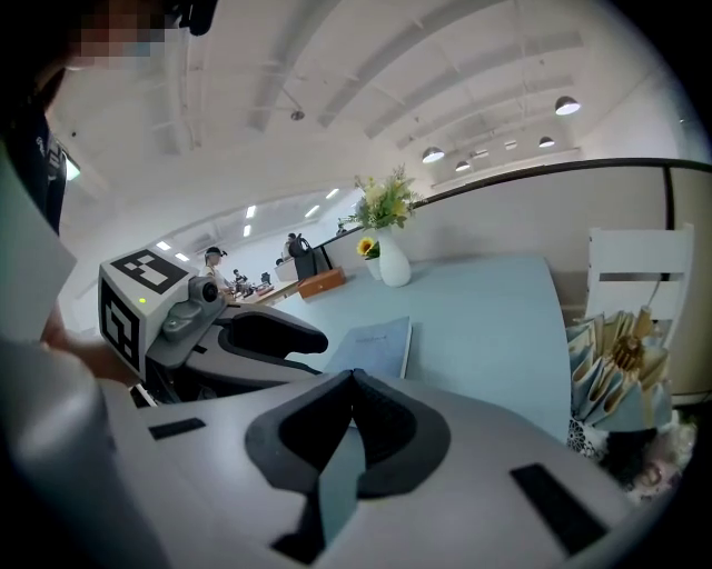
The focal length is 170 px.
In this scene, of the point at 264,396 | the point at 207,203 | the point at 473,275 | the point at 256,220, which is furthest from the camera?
the point at 256,220

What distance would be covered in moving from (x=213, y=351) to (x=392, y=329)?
0.928ft

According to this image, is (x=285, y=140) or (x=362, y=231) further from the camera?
(x=285, y=140)

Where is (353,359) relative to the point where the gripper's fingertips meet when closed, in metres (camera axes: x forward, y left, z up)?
(0.172, -0.004, -0.072)

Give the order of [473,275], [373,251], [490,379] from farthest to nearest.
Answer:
1. [373,251]
2. [473,275]
3. [490,379]

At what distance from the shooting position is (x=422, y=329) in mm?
305

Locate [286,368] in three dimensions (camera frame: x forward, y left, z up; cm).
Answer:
(10.5, 4.7, -5.6)

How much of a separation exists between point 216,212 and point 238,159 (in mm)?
992

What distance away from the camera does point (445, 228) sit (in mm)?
594

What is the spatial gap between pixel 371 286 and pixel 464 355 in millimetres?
474

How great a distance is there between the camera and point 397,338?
0.931ft

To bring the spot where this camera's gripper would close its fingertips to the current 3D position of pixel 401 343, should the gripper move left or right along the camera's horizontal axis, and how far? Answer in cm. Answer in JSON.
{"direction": "right", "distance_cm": 8.4}

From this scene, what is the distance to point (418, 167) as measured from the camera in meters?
4.185

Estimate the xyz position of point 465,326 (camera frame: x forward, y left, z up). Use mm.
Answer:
(262, -196, -68)

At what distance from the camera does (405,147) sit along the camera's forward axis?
12.164 ft

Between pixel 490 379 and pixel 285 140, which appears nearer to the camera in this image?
pixel 490 379

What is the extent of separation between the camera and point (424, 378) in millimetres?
204

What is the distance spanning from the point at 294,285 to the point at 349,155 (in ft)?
11.268

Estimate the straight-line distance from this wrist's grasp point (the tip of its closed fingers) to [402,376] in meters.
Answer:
0.144

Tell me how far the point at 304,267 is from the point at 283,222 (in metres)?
3.974

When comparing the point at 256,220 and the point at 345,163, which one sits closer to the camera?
the point at 345,163

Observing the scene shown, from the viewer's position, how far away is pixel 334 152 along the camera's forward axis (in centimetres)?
303.6

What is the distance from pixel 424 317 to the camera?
339 mm

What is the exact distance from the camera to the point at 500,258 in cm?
44.4

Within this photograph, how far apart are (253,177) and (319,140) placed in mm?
1671

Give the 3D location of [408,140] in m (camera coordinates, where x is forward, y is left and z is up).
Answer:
(3.483, -1.420, 3.896)

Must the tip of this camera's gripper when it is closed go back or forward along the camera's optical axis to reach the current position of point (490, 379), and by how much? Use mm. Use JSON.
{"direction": "forward", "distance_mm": 51}
